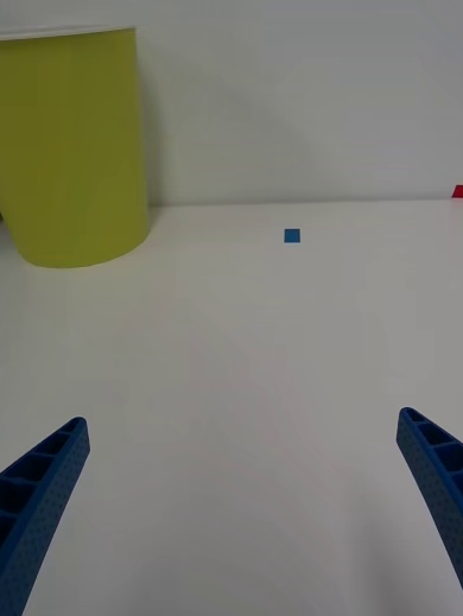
Tell me which of pixel (283,499) and pixel (113,198) sits nearer to the lens.
Answer: pixel (283,499)
Which is the more faraway one, pixel (220,148) or pixel (305,368)?
Answer: pixel (220,148)
For this image, determine the depth of pixel (226,459). Give it in centimetres. Number only.
Answer: 31.2
Can you tell if pixel (25,586) is more than 5 centimetres away from the camera? Answer yes or no.
Answer: yes
